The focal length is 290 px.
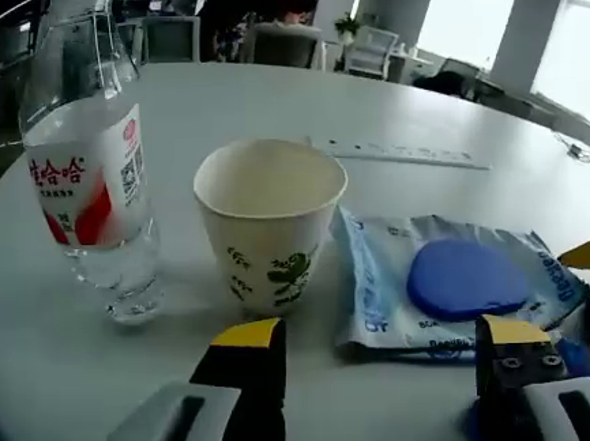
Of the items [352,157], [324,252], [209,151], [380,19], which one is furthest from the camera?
[380,19]

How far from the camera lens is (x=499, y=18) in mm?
1979

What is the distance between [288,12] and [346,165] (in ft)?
4.977

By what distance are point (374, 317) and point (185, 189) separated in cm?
19.1

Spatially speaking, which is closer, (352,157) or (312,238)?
(312,238)

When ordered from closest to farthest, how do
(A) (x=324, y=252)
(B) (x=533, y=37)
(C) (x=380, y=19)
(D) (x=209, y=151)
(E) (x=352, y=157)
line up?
(A) (x=324, y=252) → (D) (x=209, y=151) → (E) (x=352, y=157) → (B) (x=533, y=37) → (C) (x=380, y=19)

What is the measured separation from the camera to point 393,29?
3996 mm

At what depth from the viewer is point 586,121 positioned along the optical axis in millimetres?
1262

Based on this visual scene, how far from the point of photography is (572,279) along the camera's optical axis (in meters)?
0.154

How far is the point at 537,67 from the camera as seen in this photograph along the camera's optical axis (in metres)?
1.638

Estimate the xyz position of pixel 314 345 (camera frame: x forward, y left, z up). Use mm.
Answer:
(149, -7, -68)

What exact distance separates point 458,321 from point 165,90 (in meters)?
0.586

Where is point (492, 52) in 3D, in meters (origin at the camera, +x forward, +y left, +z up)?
(2.200, -2.048, 1.865)

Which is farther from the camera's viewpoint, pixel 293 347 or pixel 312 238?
pixel 293 347

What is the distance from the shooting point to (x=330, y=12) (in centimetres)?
424.6

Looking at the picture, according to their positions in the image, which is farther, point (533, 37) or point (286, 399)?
point (533, 37)

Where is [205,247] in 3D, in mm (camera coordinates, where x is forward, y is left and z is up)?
(199, 65, -19)

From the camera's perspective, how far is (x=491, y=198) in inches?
11.74

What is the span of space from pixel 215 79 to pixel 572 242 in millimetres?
716

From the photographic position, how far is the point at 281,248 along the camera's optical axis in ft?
0.386

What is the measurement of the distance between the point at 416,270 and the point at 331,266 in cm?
5.8

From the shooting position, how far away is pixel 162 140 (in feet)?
1.047

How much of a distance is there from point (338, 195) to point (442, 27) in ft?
13.902
